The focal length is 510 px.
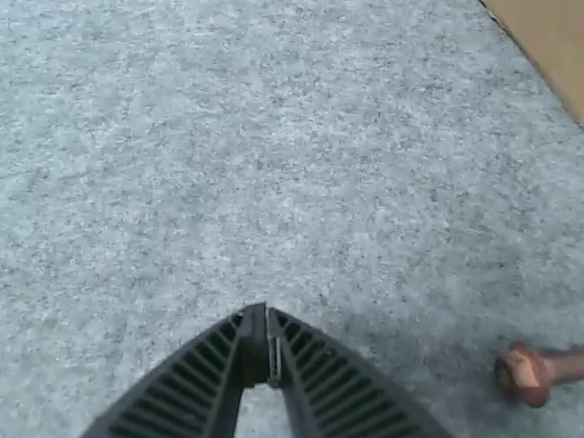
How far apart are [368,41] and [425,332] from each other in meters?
0.153

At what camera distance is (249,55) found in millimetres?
262

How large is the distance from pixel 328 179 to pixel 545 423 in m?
0.120

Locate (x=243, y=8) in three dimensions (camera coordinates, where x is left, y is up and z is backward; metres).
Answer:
(0.026, 0.113, -0.281)

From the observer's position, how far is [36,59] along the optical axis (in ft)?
0.895

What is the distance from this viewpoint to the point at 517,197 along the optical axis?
208 millimetres

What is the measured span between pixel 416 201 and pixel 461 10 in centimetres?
12.3

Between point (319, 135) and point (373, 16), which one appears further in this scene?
point (373, 16)

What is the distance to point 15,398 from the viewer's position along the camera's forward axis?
17.9 cm

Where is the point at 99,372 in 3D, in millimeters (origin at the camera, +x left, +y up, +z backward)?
(68, -55, -182)

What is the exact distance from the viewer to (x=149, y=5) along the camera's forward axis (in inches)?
11.38

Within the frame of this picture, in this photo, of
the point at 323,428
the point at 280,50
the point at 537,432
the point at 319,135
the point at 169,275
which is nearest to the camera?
the point at 323,428

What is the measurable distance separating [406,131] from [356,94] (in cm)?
3.1

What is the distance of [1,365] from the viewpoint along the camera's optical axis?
18.6cm

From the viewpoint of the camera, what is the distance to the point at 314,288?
0.193 m

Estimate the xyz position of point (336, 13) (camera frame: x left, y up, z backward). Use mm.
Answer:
(-24, 109, -275)

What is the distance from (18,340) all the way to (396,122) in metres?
0.178

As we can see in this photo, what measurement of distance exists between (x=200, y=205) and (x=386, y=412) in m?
0.143

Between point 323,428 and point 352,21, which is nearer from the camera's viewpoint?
point 323,428

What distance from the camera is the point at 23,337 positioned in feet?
0.629

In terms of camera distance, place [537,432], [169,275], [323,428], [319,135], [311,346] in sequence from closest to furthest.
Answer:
[323,428] → [311,346] → [537,432] → [169,275] → [319,135]

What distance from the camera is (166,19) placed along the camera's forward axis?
0.923ft

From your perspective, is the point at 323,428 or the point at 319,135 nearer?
the point at 323,428
